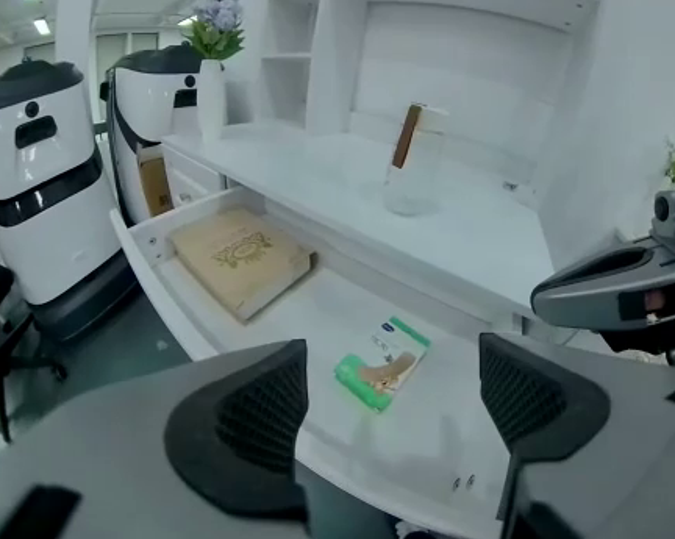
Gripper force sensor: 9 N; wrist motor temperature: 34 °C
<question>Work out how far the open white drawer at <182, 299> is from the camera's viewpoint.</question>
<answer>approx. 35.2 centimetres</answer>
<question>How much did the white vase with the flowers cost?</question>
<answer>The photo can't show what the vase cost.</answer>
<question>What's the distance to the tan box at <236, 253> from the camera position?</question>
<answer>approx. 37.3 centimetres</answer>
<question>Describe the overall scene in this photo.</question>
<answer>A gripper with dark, textured finger pads reaches toward a white piece of furniture with an open drawer, which holds a tan box and a green and white packet. A clear container with a brown handle and a white vase of flowers stand on the surface above. Large white and black machines are on the left.</answer>
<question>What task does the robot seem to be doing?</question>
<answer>Probably picking up or placing an item in the drawer</answer>
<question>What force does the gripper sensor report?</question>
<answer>9 N</answer>
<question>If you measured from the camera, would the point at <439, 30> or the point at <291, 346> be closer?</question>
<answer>the point at <291, 346></answer>
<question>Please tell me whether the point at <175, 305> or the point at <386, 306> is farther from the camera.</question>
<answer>the point at <386, 306></answer>
